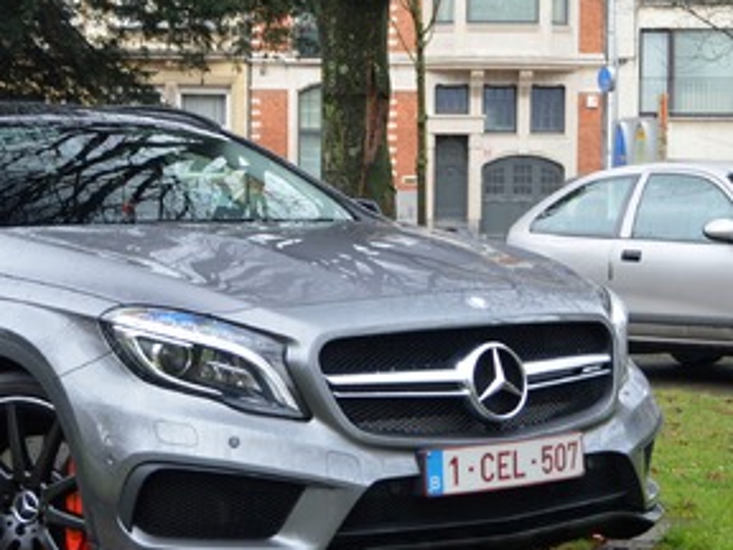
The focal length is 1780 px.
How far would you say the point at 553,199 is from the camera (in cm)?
1383

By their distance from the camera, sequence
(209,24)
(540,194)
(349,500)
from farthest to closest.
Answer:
1. (540,194)
2. (209,24)
3. (349,500)

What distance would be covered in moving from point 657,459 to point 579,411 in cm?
285

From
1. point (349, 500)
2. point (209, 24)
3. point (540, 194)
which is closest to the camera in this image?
point (349, 500)

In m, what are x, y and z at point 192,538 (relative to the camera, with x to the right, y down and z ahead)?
(-0.48, 0.72, 4.90)

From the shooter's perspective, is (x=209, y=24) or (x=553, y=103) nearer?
(x=209, y=24)

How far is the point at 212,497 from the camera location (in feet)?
16.0

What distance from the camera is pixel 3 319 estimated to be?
17.5 ft

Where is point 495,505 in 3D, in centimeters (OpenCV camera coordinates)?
(37, 66, 516)

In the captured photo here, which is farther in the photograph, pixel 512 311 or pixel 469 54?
pixel 469 54

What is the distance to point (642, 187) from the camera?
43.3ft

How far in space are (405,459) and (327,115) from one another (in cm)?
749

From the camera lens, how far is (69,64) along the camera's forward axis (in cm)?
2568

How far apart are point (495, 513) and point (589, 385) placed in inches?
25.4

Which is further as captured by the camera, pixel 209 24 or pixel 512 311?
pixel 209 24

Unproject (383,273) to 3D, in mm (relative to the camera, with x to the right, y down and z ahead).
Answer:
(50, -4, 5411)

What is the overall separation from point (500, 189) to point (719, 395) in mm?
44441

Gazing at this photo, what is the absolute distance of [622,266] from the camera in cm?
1296

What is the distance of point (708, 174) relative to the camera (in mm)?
12913

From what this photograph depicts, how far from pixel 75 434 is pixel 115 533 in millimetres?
304

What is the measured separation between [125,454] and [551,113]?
5188 cm

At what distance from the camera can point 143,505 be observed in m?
4.88

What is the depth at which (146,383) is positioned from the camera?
492 cm
